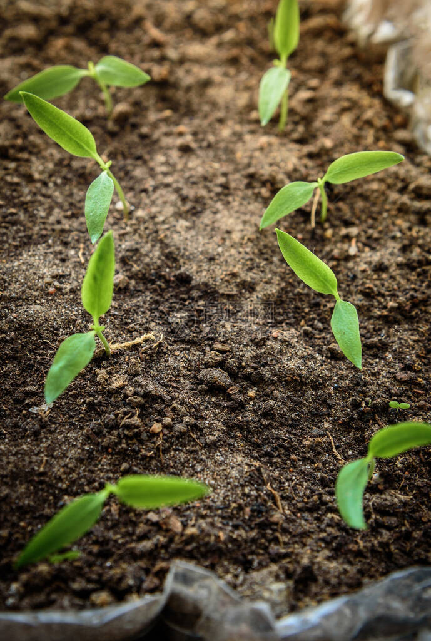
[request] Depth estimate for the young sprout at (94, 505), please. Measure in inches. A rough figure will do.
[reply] That's 5 in.
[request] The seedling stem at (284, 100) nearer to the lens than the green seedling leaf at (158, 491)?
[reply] No.
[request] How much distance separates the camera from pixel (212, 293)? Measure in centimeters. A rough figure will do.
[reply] 19 cm.
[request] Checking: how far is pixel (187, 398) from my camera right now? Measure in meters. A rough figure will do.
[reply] 0.17 m.
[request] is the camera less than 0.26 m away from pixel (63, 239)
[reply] Yes.
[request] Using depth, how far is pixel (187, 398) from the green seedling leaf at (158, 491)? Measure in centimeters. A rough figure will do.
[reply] Roughly 4 cm.
